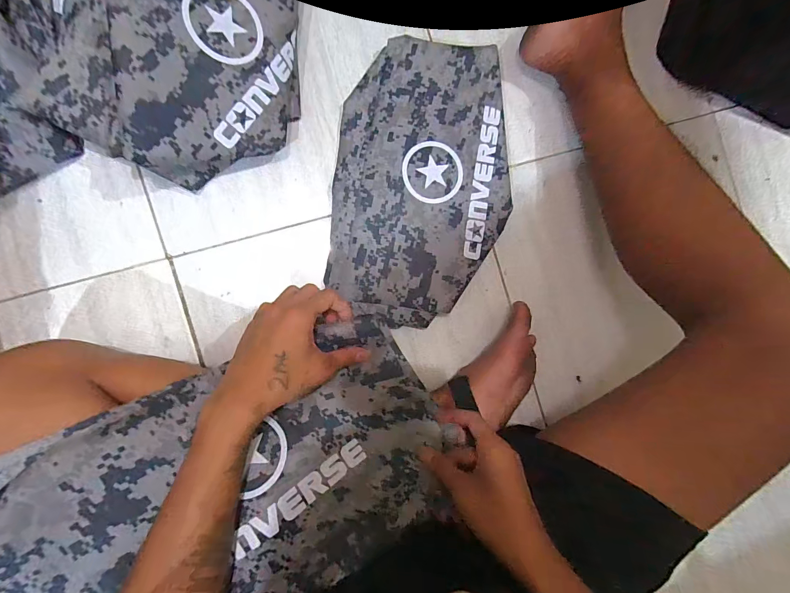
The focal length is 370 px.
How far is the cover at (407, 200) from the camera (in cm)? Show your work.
Edge pixels: (433, 41), (412, 327)
Actual span: about 37.3 cm
Apparent span = sqrt((433 - 412)^2 + (327 - 41)^2) = 287 px
Distance from the camera = focal length * actual span / apparent span = 370 * 37.3 / 287 = 48.1 cm
